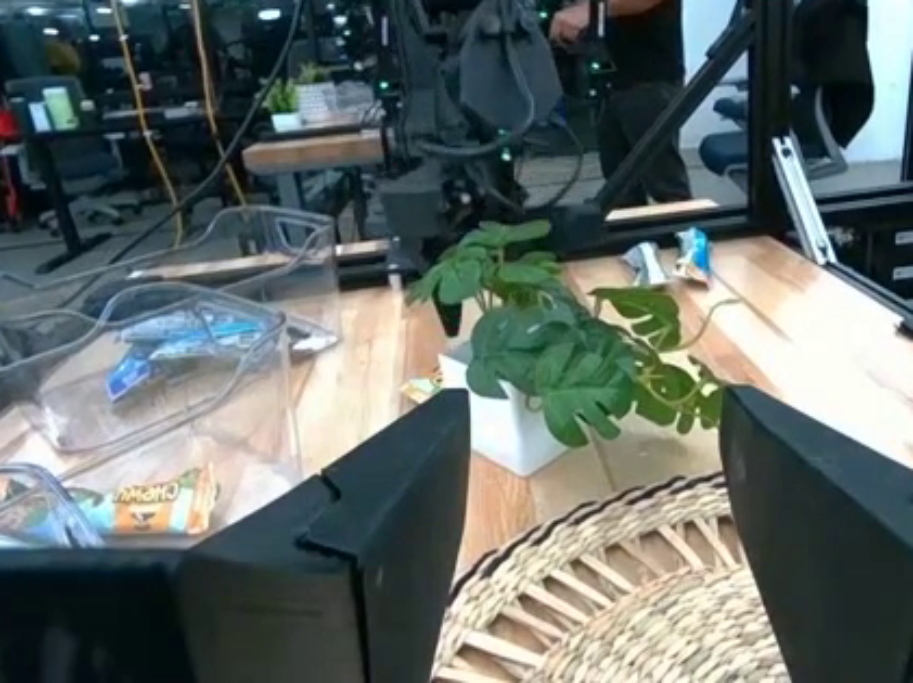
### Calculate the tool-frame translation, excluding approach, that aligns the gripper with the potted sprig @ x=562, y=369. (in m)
Right by 0.001 metres and down by 0.089 metres.

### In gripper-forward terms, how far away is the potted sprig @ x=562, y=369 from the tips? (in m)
Roughly 0.205 metres.

